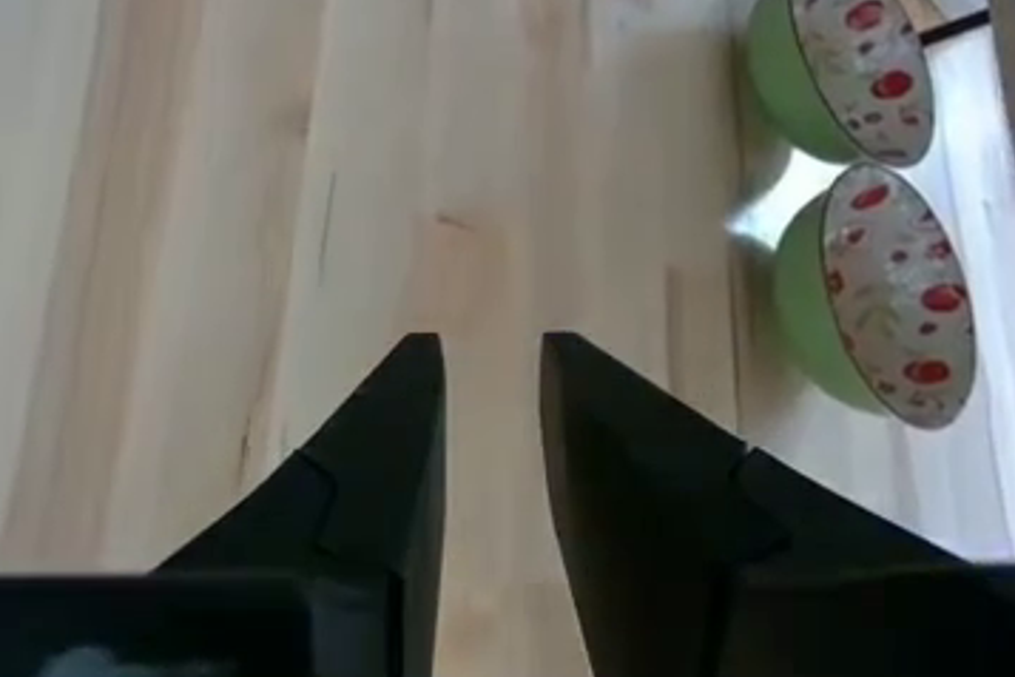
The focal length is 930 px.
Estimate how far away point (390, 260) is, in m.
0.322
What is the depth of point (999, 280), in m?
0.581
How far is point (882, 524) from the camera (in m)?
0.064
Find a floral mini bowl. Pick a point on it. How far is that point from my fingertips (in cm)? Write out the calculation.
Where the fingertips would meet: pixel (513, 386), depth ≈ 10.9 cm
Floral mini bowl: pixel (874, 305), depth ≈ 45.3 cm
Forward = object depth − fingertip depth = 45.3 − 10.9 = 34.4 cm
Right of the fingertips ≈ 21.1 cm
Down from the fingertips ≈ 2.0 cm
Total distance = √(forward² + right² + down²) = √(34.4² + 21.1² + 2.0²) = 40.4 cm
